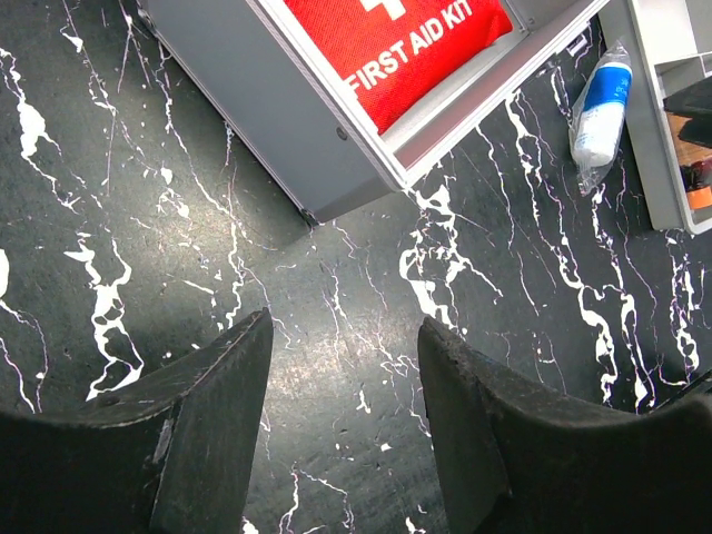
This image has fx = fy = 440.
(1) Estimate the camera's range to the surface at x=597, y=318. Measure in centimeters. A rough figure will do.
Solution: ~37 centimeters
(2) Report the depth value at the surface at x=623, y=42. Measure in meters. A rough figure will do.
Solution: ~0.36 meters
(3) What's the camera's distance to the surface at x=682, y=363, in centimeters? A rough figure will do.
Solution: ~40 centimeters
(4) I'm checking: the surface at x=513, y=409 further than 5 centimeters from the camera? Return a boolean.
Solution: true
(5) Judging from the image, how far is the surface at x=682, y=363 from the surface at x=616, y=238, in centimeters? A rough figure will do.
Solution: ~14 centimeters
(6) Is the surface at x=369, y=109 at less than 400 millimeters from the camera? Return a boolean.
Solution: true
